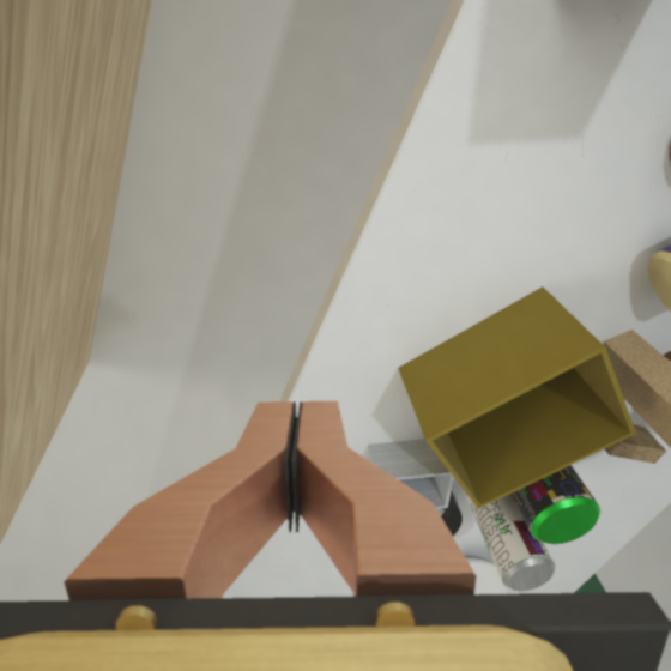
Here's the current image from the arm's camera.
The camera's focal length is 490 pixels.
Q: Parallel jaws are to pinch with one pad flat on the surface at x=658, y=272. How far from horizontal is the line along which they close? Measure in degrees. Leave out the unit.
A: 0
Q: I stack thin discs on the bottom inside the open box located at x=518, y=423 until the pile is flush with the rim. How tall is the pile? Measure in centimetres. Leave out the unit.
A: 9
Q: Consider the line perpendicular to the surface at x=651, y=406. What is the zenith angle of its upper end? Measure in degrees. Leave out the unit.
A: 90
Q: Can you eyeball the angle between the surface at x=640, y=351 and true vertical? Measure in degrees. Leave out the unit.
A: 0
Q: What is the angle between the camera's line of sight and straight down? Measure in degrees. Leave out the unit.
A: 34
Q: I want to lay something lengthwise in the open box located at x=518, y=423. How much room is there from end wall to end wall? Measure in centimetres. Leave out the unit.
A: 15
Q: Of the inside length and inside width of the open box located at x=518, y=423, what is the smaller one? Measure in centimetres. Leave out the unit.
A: 11
